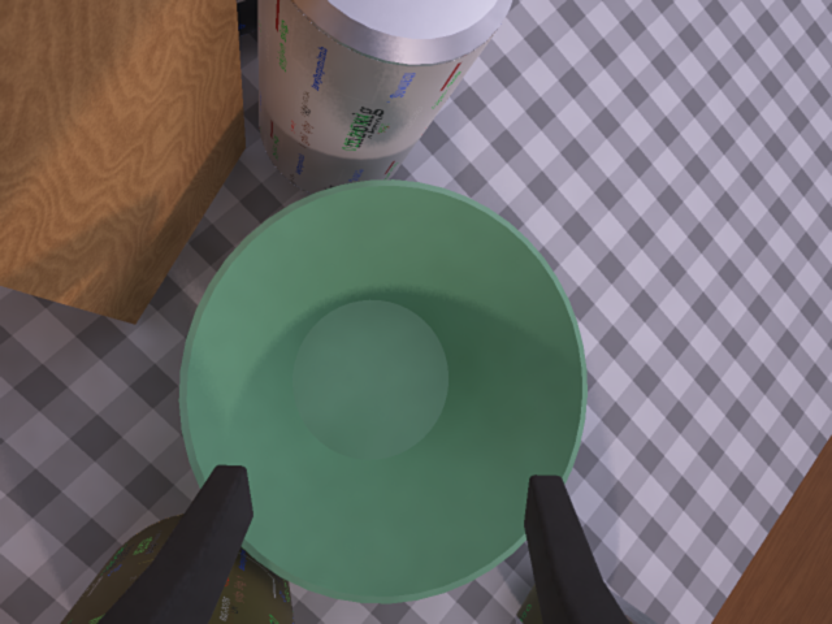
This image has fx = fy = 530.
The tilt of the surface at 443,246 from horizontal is 57°.
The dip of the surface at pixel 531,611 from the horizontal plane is 78°.
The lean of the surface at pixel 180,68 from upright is 0°.
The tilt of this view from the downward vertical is 17°.
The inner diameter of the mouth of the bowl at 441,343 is 14 centimetres.
